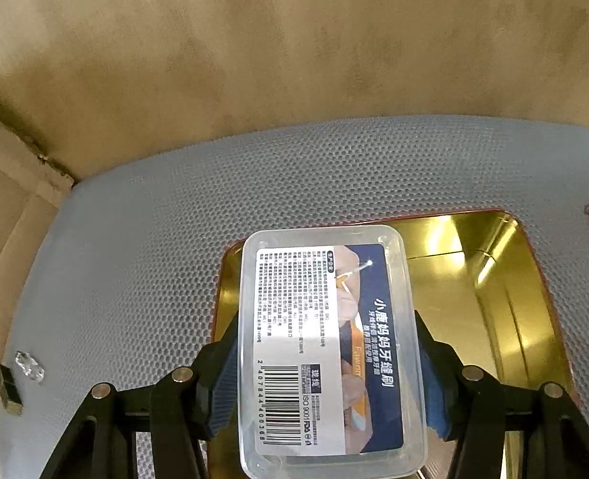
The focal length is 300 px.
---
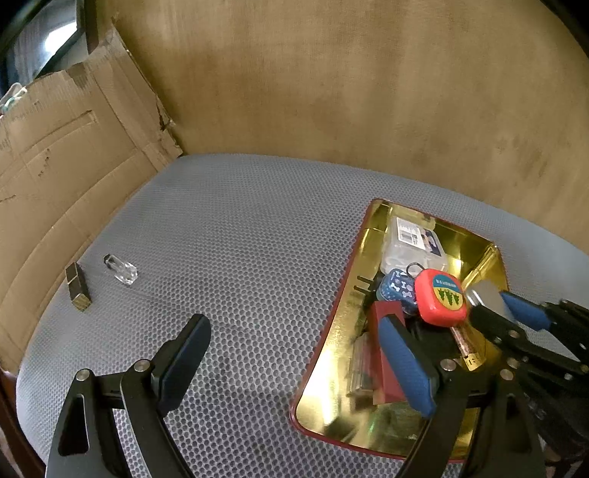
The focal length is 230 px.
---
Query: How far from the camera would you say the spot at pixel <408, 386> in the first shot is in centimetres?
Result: The picture puts the spot at pixel <408, 386> in the first shot at a depth of 7.5 cm.
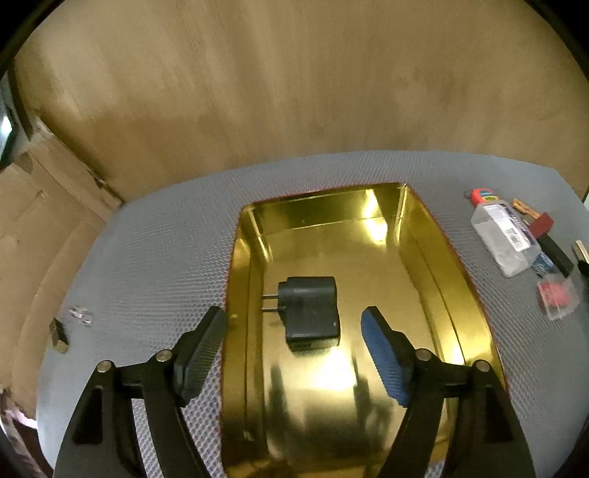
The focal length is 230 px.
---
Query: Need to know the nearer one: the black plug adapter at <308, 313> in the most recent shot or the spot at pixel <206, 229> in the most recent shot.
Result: Between the spot at pixel <206, 229> in the most recent shot and the black plug adapter at <308, 313> in the most recent shot, the nearer to the camera turns out to be the black plug adapter at <308, 313> in the most recent shot.
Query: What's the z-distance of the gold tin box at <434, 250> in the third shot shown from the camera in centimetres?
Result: The range from the camera to the gold tin box at <434, 250> in the third shot shown is 17.3 cm.
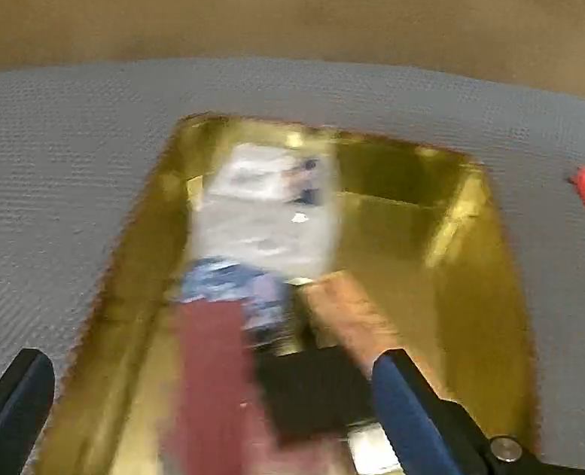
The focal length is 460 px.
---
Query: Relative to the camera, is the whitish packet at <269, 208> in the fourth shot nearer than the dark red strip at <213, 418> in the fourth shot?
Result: no
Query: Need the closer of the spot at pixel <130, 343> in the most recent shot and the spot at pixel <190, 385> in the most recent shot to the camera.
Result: Comparing the spot at pixel <130, 343> in the most recent shot with the spot at pixel <190, 385> in the most recent shot, the nearer to the camera is the spot at pixel <190, 385> in the most recent shot.
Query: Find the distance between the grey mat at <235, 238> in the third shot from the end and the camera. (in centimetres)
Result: The estimated depth of the grey mat at <235, 238> in the third shot from the end from the camera is 21.2 cm.
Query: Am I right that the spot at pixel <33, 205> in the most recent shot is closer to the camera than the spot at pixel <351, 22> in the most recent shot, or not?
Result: yes
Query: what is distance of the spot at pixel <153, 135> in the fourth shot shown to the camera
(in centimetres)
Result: The z-distance from the camera to the spot at pixel <153, 135> in the fourth shot shown is 29.5 cm.
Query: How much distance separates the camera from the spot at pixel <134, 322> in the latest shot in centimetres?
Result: The scene depth at the spot at pixel <134, 322> in the latest shot is 19.8 cm.
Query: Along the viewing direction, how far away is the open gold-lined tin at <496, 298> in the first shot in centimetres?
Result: The distance between the lens and the open gold-lined tin at <496, 298> in the first shot is 15.4 cm.
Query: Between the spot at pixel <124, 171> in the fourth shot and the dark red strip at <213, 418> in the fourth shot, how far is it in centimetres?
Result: The real-world distance between the dark red strip at <213, 418> in the fourth shot and the spot at pixel <124, 171> in the fourth shot is approximately 18.5 cm.
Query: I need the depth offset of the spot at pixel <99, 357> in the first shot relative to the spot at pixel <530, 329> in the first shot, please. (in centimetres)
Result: Taking the spot at pixel <530, 329> in the first shot as the reference, the spot at pixel <99, 357> in the first shot is farther away by 8.4 cm.
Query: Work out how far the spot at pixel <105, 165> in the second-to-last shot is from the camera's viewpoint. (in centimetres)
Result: The spot at pixel <105, 165> in the second-to-last shot appears at a camera distance of 34.3 cm.
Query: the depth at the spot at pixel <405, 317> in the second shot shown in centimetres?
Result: Measured from the camera, the spot at pixel <405, 317> in the second shot shown is 15.7 cm away.
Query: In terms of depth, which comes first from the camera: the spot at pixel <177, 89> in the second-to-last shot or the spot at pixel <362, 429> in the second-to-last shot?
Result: Comparing how far the spot at pixel <177, 89> in the second-to-last shot and the spot at pixel <362, 429> in the second-to-last shot are from the camera, the nearer is the spot at pixel <362, 429> in the second-to-last shot.
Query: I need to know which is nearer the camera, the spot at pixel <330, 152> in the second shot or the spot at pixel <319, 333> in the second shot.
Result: Weighing the spot at pixel <330, 152> in the second shot against the spot at pixel <319, 333> in the second shot for camera distance, the nearer is the spot at pixel <319, 333> in the second shot.
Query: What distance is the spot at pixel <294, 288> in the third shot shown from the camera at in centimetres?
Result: The distance from the camera to the spot at pixel <294, 288> in the third shot shown is 16.3 cm.
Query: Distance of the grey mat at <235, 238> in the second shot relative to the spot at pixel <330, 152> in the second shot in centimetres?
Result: The Euclidean distance from the spot at pixel <330, 152> in the second shot to the grey mat at <235, 238> in the second shot measures 20.4 cm.
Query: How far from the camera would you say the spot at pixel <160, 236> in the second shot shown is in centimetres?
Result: Judging by eye, the spot at pixel <160, 236> in the second shot shown is 21.2 cm from the camera.
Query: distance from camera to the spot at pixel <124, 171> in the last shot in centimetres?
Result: The distance from the camera to the spot at pixel <124, 171> in the last shot is 26.6 cm.
